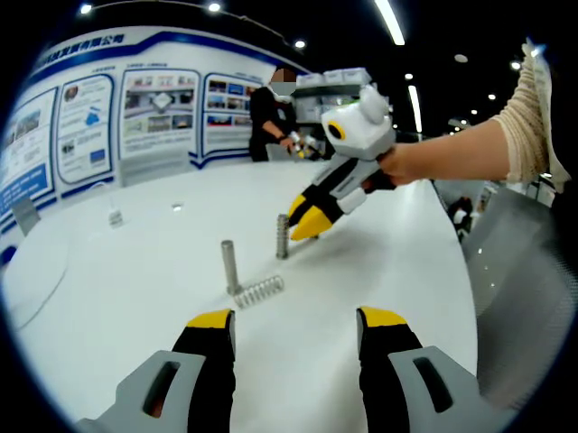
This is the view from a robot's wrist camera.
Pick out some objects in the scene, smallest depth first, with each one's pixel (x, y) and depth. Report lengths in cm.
1. small metal part: [234, 288]; 18.0 cm
2. metal spring: [253, 294]; 18.2 cm
3. small metal part: [283, 230]; 23.1 cm
4. gray chair: [275, 152]; 143.7 cm
5. white storage box: [358, 76]; 181.1 cm
6. white storage box: [335, 76]; 200.7 cm
7. white storage box: [306, 80]; 229.8 cm
8. white storage box: [308, 109]; 252.3 cm

